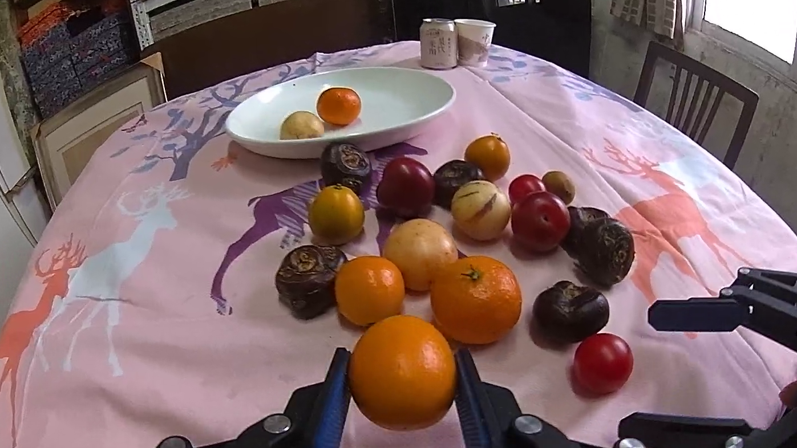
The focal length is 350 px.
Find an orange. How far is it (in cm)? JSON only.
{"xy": [403, 371], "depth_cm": 10.3}
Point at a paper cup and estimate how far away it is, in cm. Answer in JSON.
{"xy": [474, 41], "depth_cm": 50.6}
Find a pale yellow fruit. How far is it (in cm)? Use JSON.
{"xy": [301, 125], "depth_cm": 28.2}
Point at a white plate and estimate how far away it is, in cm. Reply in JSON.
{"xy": [395, 96], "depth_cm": 41.3}
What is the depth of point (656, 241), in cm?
22.0
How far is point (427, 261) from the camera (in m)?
0.188
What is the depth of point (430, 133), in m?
0.345
